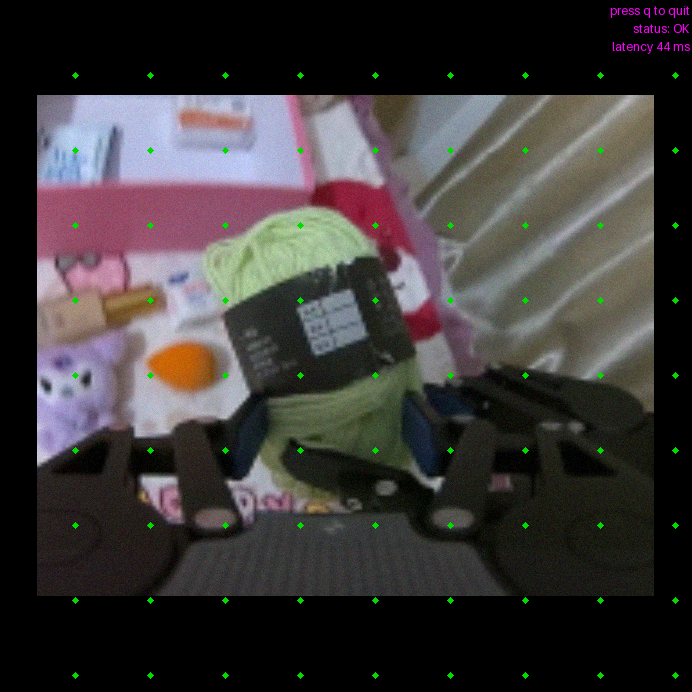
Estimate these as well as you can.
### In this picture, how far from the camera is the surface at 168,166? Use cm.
35.1

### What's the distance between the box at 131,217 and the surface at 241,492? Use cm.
22.9

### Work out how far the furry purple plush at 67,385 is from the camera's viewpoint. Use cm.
23.3

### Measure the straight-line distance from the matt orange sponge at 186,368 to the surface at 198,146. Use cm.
24.0

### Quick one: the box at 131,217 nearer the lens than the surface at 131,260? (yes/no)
yes

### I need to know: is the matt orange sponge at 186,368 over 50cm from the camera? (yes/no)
no

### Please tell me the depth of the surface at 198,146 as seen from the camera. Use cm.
36.5

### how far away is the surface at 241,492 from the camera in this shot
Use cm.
30.4

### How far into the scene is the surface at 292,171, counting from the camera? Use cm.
32.6

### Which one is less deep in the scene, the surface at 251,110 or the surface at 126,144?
surface at 126,144

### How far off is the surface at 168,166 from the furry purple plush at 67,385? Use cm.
24.1

